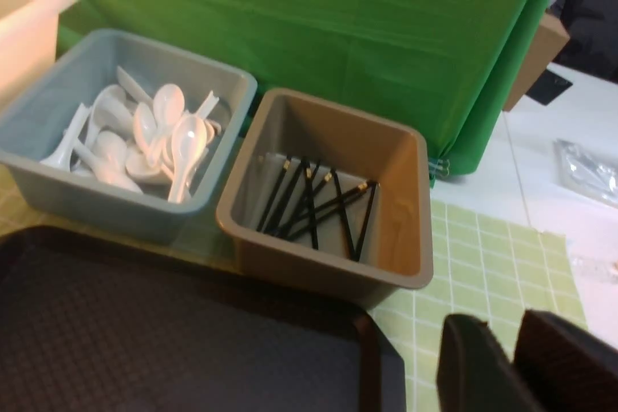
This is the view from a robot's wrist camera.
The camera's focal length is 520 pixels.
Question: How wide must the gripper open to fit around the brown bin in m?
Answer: 0.232

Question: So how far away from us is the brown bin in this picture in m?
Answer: 0.515

